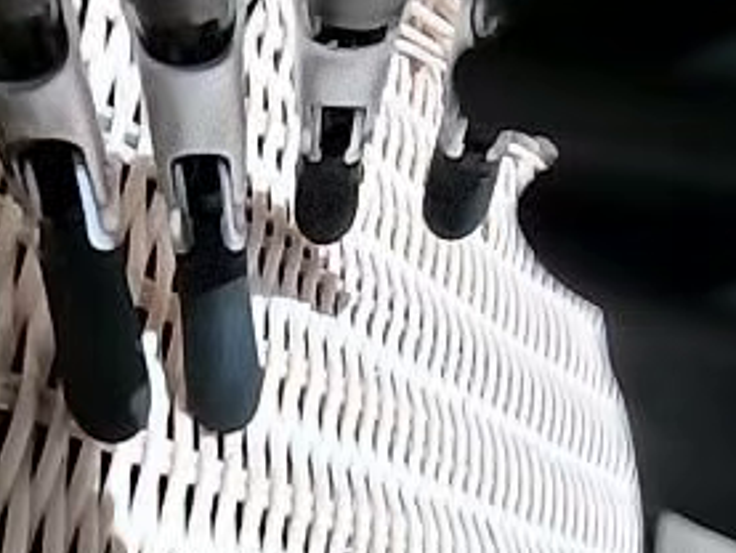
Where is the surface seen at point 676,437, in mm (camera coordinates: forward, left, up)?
(64, -22, -12)

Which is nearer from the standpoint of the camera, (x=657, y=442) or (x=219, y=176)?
(x=657, y=442)

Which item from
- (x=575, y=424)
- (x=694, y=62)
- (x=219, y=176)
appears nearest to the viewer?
(x=694, y=62)

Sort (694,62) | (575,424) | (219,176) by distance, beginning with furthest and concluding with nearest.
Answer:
(575,424) > (219,176) > (694,62)

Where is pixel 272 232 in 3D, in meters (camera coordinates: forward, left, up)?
(0.169, 0.019, 0.009)

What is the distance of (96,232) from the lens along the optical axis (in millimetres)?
109

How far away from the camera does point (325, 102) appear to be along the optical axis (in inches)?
5.45

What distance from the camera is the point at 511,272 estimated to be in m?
0.236

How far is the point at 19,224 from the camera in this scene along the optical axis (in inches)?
4.68

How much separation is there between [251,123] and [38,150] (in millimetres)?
78

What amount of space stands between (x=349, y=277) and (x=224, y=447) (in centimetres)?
5.7

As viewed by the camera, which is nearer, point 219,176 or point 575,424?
point 219,176

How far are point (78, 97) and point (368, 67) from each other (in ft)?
0.155

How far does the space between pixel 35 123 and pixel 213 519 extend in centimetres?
6.4

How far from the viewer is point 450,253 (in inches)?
8.54

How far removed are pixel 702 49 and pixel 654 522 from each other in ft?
0.120

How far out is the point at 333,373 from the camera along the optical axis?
0.542ft

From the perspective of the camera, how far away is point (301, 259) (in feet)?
0.563

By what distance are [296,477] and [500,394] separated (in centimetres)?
7.8

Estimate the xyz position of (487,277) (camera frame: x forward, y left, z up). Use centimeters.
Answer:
(22.6, -3.0, -0.1)

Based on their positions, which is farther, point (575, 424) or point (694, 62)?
point (575, 424)

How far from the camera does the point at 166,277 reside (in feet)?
0.460

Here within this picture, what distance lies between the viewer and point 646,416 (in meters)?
0.066
